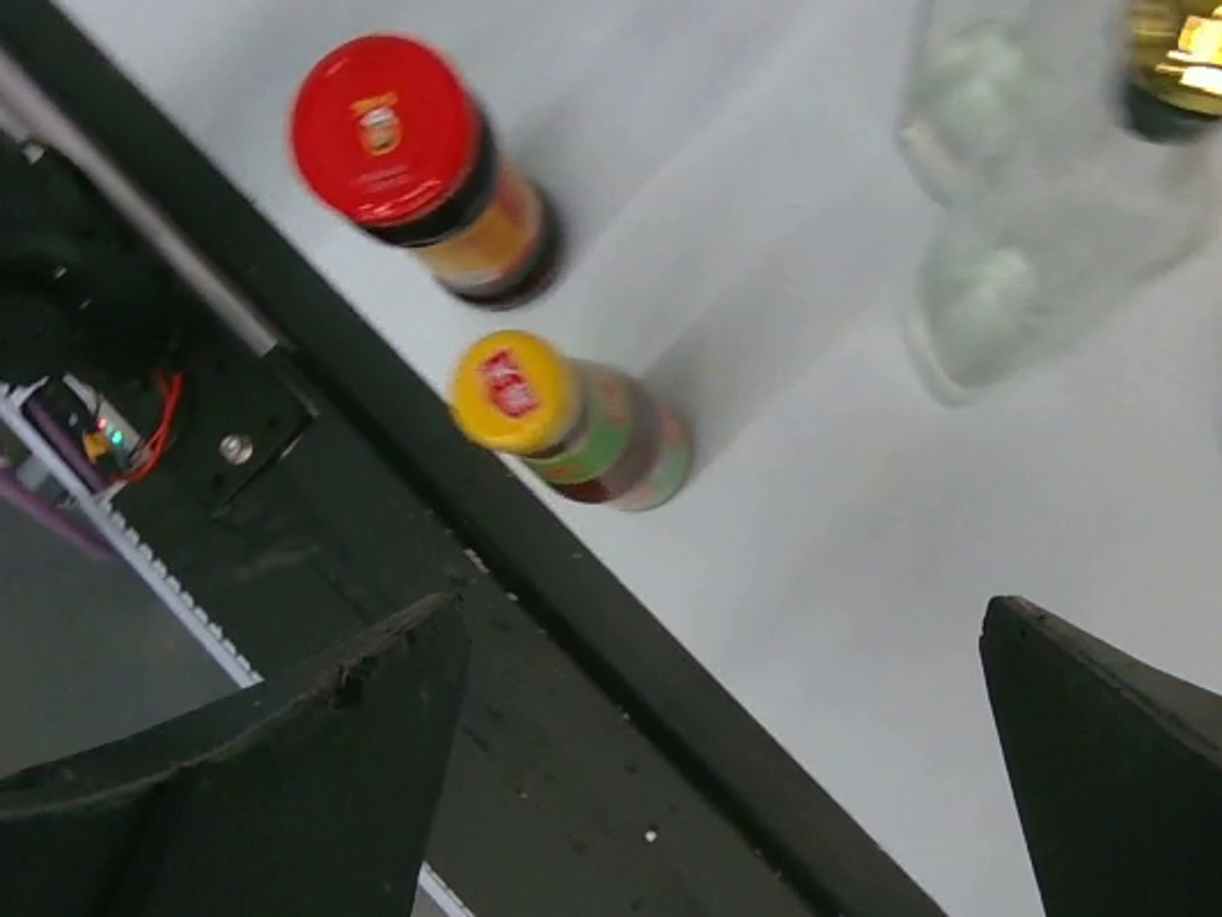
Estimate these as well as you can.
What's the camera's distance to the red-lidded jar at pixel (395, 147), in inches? I'd estimate 11.7 in.
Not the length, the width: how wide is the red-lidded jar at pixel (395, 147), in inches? Close to 2.2 in.
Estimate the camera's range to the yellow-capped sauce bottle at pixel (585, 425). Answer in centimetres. Maybe 26.0 cm.
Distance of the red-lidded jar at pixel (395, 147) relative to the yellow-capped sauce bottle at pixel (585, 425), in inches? They're about 4.9 in apart.
